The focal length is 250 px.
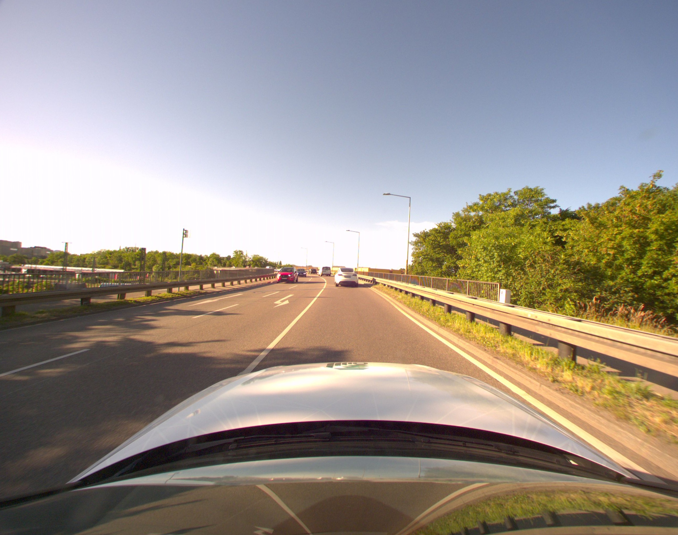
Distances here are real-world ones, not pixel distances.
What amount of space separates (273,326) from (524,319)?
5.51 metres

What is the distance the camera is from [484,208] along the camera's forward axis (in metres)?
22.8

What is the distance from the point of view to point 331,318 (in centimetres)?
766

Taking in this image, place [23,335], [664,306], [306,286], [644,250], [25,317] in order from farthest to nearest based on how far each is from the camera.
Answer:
1. [306,286]
2. [644,250]
3. [664,306]
4. [25,317]
5. [23,335]

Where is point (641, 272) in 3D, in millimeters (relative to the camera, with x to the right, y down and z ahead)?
(10673, 221, 9102)

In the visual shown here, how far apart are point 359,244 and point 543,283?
41.2 metres

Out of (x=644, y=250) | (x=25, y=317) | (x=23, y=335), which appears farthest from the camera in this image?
(x=644, y=250)

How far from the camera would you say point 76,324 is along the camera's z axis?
676cm

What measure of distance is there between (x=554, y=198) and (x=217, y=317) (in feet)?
86.1

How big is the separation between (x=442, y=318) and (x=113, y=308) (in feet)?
36.9

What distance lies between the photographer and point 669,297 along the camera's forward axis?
8.16m

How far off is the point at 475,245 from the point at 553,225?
10216mm

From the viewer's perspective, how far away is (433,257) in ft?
78.9

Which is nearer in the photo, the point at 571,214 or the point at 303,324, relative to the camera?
the point at 303,324

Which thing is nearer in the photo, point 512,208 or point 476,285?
point 476,285

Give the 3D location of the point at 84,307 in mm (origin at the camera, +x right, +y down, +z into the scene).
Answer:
(-8843, 1406, 8645)

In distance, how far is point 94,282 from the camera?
11939mm

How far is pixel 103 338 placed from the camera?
5.54 m

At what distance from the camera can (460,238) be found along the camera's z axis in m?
19.7

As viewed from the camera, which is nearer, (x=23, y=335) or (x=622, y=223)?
(x=23, y=335)

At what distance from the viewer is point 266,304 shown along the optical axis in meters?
10.7

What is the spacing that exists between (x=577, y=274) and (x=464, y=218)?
509 inches

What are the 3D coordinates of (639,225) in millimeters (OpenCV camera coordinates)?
(11605, -1579, 9944)
